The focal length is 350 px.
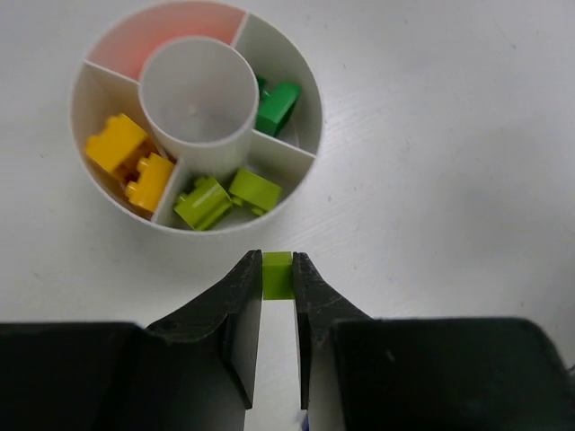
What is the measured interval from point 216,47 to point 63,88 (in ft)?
0.575

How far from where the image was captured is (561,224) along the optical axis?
1.147 ft

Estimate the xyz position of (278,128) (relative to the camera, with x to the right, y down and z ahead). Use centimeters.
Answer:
(-0.8, -6.8, 26.1)

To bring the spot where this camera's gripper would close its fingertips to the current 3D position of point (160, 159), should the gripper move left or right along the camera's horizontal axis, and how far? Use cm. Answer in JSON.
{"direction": "left", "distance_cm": 7.0}

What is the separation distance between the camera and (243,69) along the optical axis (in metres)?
0.193

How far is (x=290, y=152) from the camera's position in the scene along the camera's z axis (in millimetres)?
218

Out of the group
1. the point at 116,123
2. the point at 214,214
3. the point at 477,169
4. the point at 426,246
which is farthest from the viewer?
the point at 477,169

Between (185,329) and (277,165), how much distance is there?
0.187m

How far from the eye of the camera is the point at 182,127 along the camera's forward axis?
24.0cm

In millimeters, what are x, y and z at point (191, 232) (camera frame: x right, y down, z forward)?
(-55, 6, 197)

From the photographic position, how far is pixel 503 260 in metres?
0.333

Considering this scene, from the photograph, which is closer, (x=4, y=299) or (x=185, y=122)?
(x=185, y=122)

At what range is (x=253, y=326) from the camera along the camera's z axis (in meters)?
0.109

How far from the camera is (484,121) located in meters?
0.352

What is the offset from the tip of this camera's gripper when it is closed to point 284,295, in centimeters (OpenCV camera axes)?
(0.4, 1.5, -0.6)

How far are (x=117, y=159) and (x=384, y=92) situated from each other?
0.821 ft

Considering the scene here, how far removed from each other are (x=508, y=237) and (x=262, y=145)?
264mm

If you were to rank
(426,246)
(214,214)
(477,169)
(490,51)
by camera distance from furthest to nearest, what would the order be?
(490,51)
(477,169)
(426,246)
(214,214)

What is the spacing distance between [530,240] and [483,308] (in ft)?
0.282

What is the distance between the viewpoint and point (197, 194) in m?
0.220

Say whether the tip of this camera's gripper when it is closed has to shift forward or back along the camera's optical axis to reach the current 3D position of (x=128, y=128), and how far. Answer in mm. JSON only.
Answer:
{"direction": "forward", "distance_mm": 52}

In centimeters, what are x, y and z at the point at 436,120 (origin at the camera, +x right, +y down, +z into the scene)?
(14.3, -9.8, 34.2)

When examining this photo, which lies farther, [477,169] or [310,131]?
[477,169]

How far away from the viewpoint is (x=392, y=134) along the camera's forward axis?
1.089ft

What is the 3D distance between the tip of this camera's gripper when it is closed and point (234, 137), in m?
0.073

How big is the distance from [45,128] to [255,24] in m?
0.190

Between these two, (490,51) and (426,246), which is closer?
(426,246)
